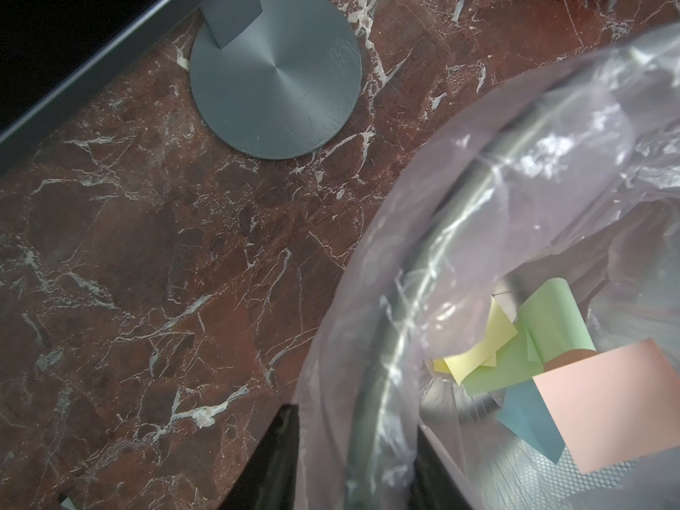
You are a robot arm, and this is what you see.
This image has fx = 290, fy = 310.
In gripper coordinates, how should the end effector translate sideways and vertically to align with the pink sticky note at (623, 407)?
6.7 inches to the right and 2.8 inches down
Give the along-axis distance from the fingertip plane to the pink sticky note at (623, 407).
about 2.1 inches
